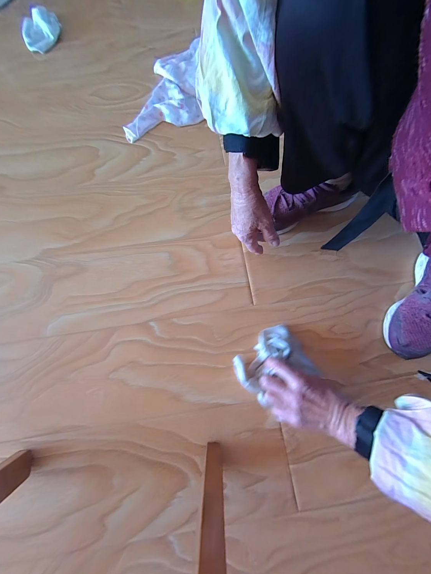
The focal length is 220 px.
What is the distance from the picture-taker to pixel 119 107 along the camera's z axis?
0.566m

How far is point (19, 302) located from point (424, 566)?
817mm

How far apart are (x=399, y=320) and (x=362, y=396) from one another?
0.499 ft

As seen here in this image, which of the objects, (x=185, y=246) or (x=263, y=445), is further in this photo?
(x=185, y=246)

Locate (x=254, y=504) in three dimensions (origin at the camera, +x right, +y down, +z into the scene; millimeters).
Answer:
(63, 348, 367)

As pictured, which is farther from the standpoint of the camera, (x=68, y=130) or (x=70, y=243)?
(x=68, y=130)

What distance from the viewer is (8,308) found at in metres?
0.435

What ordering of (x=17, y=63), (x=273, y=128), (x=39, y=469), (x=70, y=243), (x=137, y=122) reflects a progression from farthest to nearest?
(x=17, y=63) → (x=137, y=122) → (x=70, y=243) → (x=39, y=469) → (x=273, y=128)

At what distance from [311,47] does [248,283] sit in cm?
33.3

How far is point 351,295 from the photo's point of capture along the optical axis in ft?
1.461

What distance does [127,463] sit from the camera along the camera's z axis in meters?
0.376

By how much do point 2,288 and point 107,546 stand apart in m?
0.490

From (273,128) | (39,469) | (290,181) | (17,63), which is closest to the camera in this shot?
(273,128)

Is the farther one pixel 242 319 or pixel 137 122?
pixel 137 122

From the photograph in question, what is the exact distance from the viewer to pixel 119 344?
422 millimetres

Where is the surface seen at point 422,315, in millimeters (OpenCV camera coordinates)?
(355, 48, 386)

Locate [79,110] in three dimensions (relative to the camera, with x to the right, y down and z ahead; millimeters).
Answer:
(-359, -470, 565)

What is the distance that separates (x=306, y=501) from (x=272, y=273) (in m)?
0.387

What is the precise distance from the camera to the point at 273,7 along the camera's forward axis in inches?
6.18

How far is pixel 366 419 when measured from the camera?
0.933 feet

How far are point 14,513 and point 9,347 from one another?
0.264m

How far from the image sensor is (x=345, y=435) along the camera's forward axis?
300 mm

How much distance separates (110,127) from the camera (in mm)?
553
